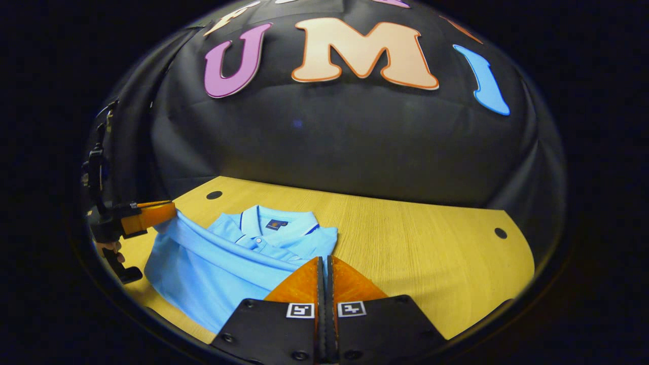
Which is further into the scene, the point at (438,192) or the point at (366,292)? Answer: point at (438,192)
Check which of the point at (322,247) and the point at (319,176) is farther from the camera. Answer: point at (319,176)
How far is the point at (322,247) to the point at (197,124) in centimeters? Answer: 59.0
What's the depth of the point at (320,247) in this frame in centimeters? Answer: 25.8
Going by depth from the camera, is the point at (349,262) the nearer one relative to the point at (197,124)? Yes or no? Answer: Yes.
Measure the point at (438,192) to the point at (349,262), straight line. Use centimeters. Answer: 34.0
